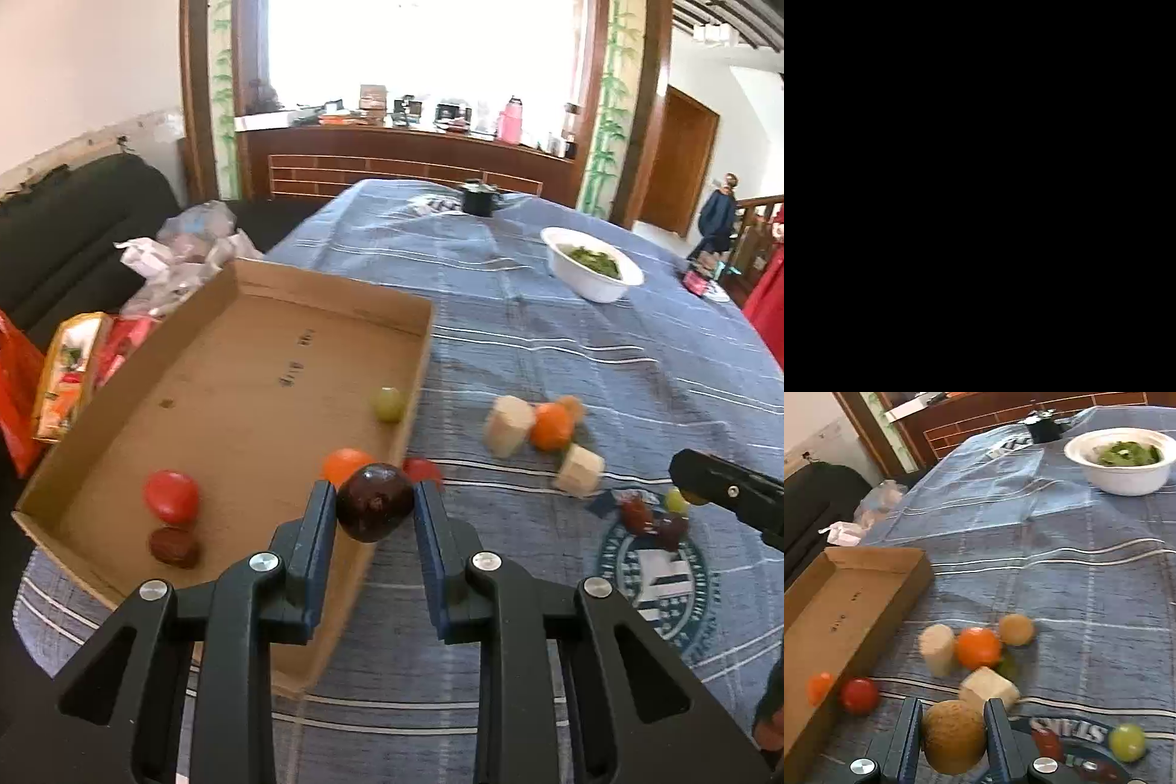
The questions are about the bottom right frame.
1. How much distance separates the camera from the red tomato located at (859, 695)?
9.2 in
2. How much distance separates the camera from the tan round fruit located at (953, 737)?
3.9 in
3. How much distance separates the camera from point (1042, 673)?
8.5 in
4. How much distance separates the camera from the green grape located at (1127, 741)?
5.7 in
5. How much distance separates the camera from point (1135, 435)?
14.3 in
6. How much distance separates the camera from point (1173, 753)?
5.6 in
